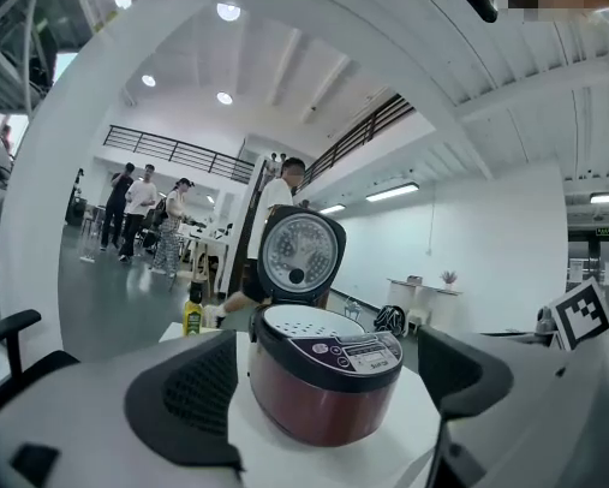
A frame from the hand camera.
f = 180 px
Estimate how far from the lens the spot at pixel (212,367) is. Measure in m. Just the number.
0.069
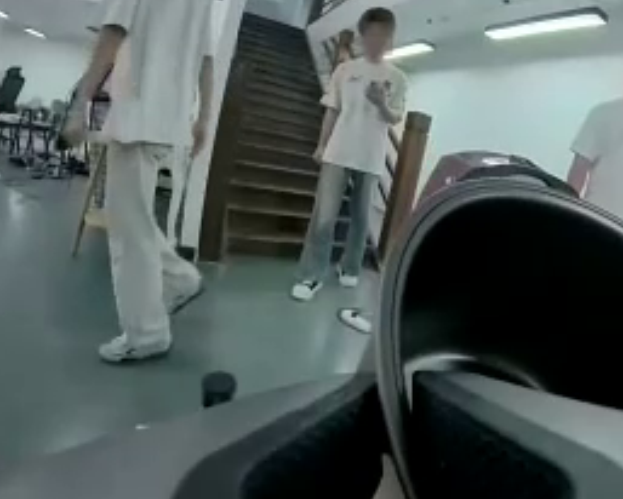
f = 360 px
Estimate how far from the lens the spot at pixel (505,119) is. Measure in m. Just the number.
3.055
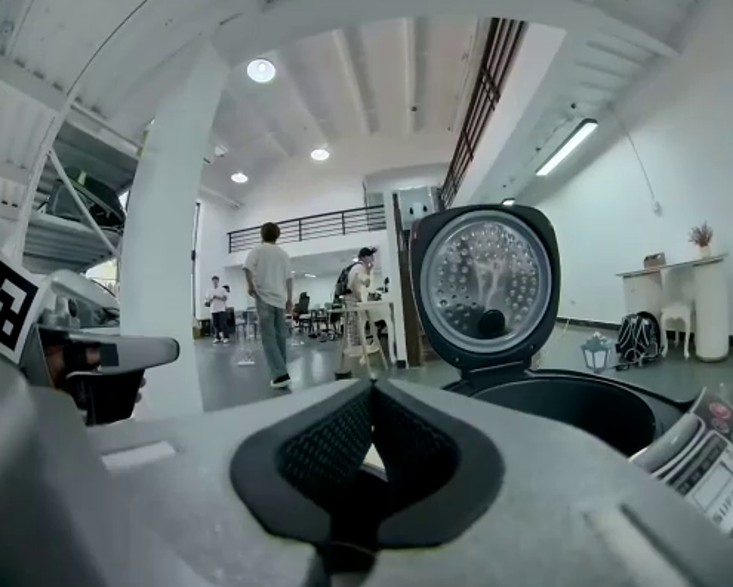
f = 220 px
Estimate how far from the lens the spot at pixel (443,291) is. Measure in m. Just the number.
0.346
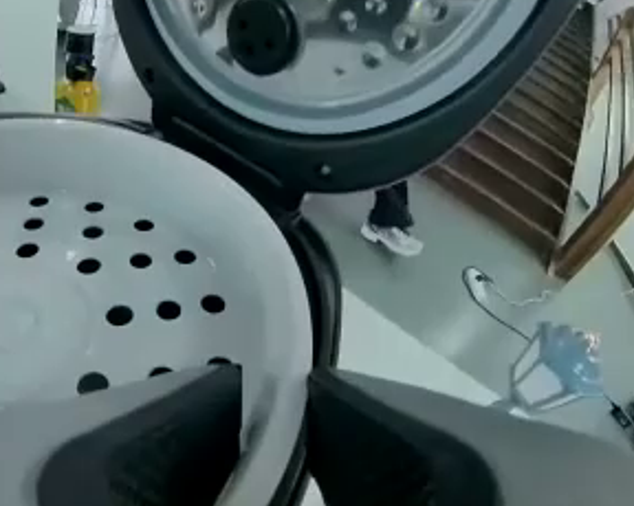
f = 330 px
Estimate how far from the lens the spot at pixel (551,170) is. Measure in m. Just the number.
2.320
